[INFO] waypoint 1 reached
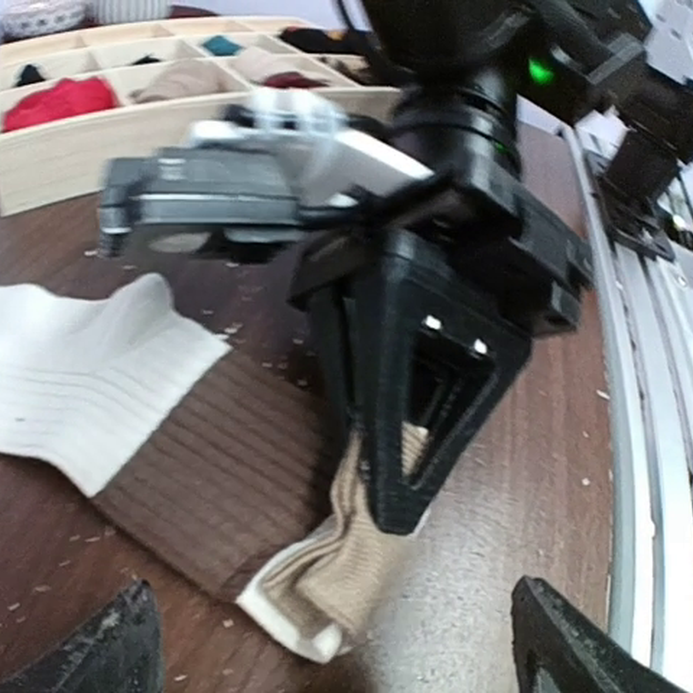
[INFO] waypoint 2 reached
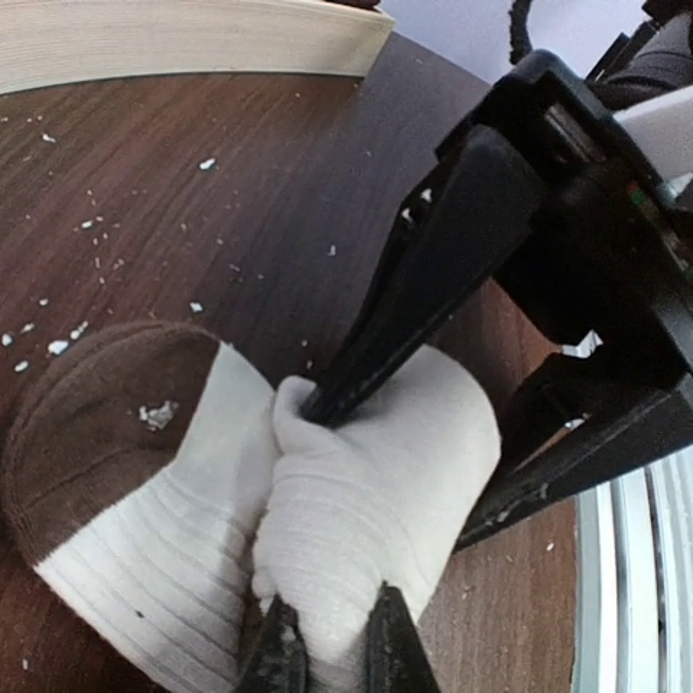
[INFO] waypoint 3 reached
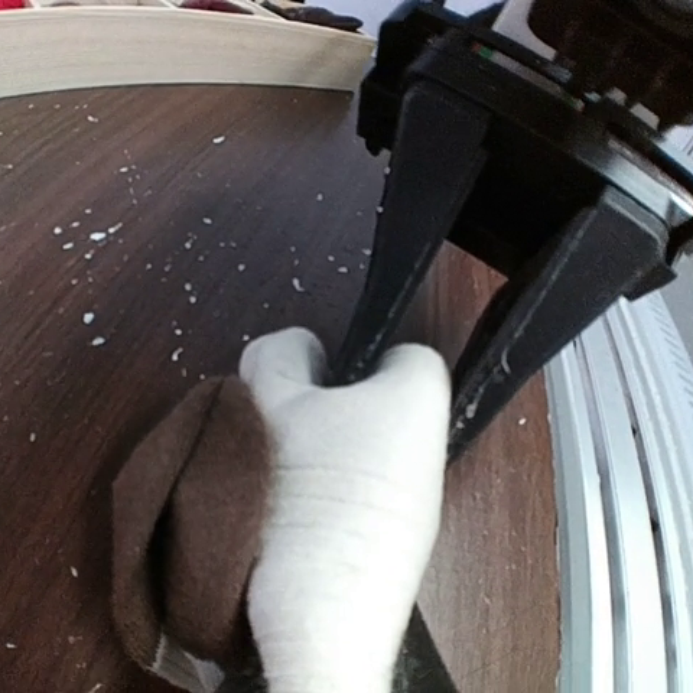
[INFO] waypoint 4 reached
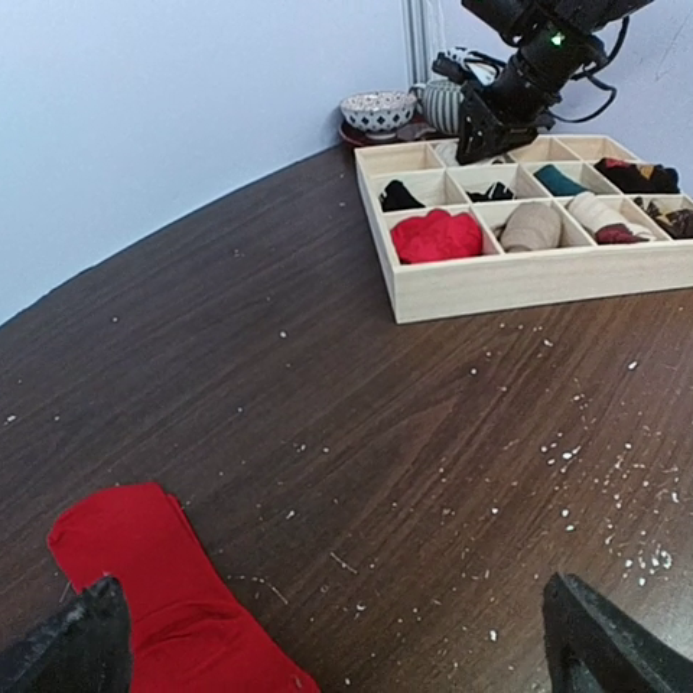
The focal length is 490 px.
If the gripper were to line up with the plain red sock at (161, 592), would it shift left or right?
left
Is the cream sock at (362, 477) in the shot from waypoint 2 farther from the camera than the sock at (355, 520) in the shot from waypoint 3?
yes
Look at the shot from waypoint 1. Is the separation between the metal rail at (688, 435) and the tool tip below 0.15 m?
no
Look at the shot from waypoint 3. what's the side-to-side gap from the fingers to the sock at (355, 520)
right by 0.003 m
